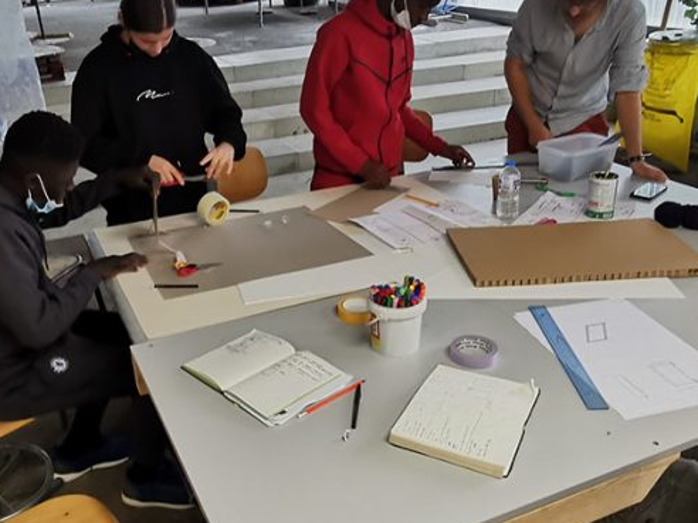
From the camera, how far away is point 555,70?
2755 millimetres

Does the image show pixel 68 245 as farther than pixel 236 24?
No

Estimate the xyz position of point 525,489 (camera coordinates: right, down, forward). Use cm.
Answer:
(27, 36, 115)

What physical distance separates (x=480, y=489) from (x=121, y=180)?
150 cm

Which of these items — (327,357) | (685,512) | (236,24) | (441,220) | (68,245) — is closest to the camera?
(685,512)

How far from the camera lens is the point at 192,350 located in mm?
1486

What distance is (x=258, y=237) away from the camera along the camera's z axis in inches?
80.6

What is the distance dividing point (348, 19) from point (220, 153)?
0.65 metres

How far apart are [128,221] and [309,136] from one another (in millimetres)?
3126

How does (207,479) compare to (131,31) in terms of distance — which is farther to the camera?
(131,31)

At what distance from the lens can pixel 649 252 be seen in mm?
1911

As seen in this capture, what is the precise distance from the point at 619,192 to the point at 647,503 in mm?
1457

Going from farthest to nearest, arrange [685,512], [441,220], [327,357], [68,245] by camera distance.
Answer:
1. [68,245]
2. [441,220]
3. [327,357]
4. [685,512]

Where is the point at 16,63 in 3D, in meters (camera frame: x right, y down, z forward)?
(-2.02, -1.21, 4.12)

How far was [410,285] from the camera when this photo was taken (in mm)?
1484

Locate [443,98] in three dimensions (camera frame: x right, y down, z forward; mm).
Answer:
(771, -1374, 6096)

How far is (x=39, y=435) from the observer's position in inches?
97.6

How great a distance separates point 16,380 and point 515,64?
6.96 ft

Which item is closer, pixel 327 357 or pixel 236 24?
pixel 327 357

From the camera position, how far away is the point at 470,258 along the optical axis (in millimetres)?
1868

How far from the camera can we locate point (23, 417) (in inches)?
70.3

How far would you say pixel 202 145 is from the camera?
8.05 feet

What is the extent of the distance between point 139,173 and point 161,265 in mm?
402
